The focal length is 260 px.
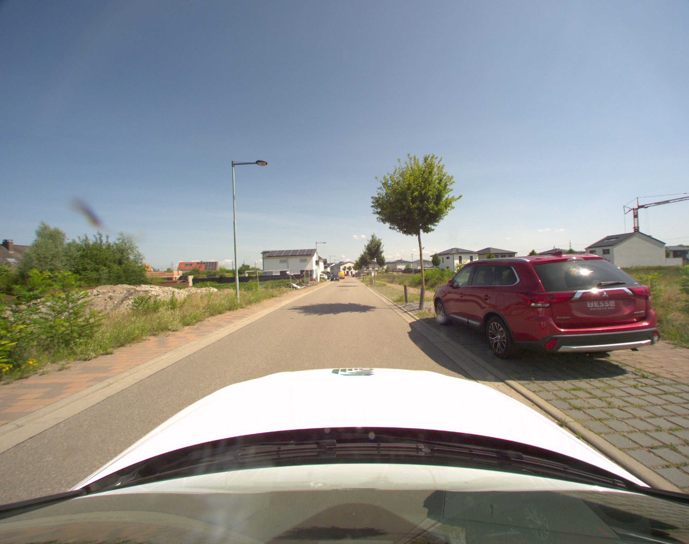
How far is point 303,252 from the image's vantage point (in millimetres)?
59301

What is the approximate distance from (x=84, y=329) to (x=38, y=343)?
0.72m

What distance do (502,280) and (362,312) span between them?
5897mm

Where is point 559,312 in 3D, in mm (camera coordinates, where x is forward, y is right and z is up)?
(3455, 2820, -554)

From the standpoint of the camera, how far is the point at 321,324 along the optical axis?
297 inches

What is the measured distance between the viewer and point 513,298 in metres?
3.88

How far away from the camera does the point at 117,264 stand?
4253cm

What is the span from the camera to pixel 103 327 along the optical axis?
5852mm

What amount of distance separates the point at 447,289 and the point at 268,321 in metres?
5.41

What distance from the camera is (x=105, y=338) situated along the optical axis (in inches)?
215

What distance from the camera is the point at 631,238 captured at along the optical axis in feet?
213

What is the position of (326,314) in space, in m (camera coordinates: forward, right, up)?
(9.32, -0.82, -1.56)

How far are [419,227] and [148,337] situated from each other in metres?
9.32

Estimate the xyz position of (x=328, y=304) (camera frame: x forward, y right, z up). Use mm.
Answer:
(12293, -1007, -1596)

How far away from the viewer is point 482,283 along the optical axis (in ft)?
17.2

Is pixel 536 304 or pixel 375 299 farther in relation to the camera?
pixel 375 299

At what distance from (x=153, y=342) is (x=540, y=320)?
7.43 m

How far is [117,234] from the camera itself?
42014mm

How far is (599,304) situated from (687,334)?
9.10ft

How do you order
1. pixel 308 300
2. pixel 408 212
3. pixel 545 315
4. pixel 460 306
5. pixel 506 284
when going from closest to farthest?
1. pixel 545 315
2. pixel 506 284
3. pixel 460 306
4. pixel 408 212
5. pixel 308 300

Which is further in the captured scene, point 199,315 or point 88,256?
point 88,256

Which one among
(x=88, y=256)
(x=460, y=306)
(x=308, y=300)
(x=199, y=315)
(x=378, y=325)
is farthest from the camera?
(x=88, y=256)

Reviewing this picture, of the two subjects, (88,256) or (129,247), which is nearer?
(88,256)
